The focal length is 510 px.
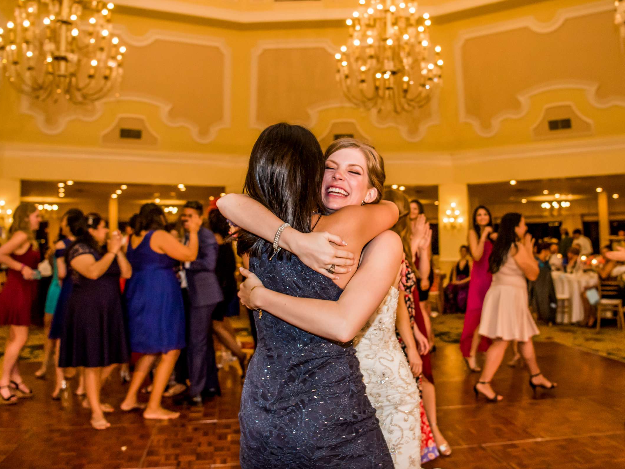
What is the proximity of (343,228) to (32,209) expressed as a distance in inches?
163

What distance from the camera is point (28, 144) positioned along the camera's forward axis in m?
10.4

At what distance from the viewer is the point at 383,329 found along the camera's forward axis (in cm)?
187

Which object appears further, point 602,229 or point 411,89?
point 602,229

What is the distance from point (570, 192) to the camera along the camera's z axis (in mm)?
15434

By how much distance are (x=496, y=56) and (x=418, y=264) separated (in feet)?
25.8

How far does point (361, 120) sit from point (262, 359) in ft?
35.2

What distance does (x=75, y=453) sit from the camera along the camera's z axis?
312 centimetres

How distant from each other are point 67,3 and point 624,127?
9.85m

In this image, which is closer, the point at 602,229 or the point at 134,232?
the point at 134,232

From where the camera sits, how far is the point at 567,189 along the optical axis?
14434 mm

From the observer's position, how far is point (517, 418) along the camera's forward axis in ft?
11.9

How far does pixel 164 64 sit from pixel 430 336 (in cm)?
841

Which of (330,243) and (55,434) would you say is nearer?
(330,243)

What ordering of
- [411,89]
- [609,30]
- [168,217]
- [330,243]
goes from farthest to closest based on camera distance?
[168,217]
[411,89]
[609,30]
[330,243]

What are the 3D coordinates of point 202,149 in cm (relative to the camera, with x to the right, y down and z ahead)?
(-244, -190, 1143)

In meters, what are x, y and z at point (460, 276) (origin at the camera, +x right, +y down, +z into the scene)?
(2.70, 0.77, 9.31)

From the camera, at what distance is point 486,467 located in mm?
2814

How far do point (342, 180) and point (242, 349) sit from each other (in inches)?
194

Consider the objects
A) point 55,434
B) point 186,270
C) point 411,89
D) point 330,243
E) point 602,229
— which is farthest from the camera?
point 602,229

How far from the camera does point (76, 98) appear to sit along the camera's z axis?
1038 cm

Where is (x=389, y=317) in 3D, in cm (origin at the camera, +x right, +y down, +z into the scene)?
(29, 31, 190)

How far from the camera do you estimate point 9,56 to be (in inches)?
303
